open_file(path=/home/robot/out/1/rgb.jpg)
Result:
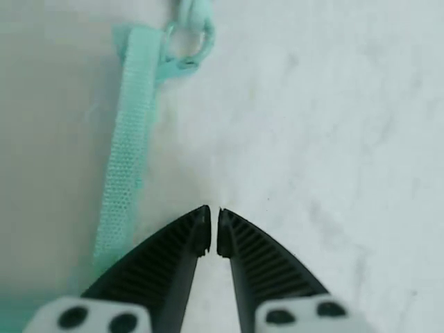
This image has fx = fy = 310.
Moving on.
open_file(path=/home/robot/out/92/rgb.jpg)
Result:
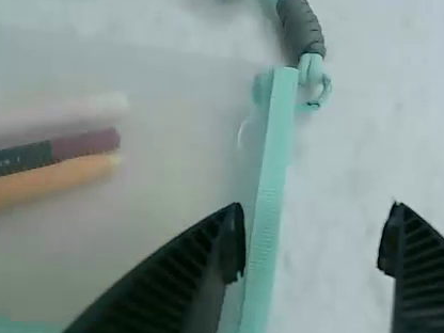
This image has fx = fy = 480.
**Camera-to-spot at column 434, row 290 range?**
The camera is 94 mm from the spot at column 434, row 290.

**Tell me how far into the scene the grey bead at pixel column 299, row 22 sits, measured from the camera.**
Roughly 249 mm from the viewpoint.

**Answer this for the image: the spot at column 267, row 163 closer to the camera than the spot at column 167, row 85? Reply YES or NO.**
YES.

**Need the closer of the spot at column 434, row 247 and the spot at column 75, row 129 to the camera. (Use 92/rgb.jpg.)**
The spot at column 434, row 247 is the nearer one.

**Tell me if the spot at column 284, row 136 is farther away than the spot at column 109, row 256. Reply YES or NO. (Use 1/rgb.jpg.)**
YES.

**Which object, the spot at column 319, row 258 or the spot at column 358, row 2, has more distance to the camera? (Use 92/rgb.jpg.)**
The spot at column 358, row 2 is the more distant one.

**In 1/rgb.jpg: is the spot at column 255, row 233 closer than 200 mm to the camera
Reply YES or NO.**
YES.

